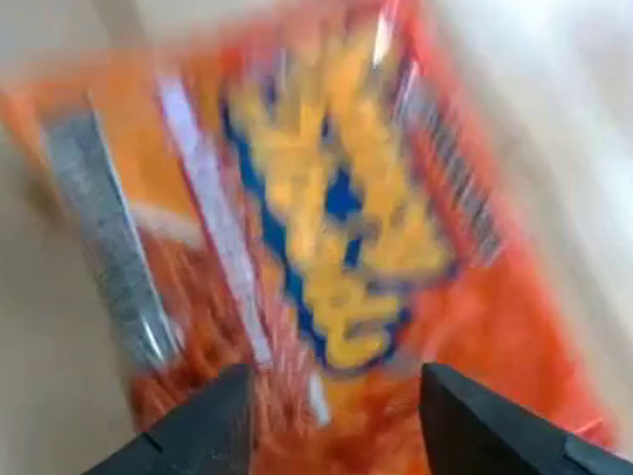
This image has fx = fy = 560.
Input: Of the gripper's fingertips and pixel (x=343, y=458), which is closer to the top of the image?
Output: The gripper's fingertips.
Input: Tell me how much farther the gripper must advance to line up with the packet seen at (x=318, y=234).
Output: About 3.8 cm.
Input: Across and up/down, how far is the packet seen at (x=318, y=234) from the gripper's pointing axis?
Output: 0.5 cm left and 2.3 cm up.
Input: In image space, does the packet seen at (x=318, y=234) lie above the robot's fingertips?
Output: Yes.
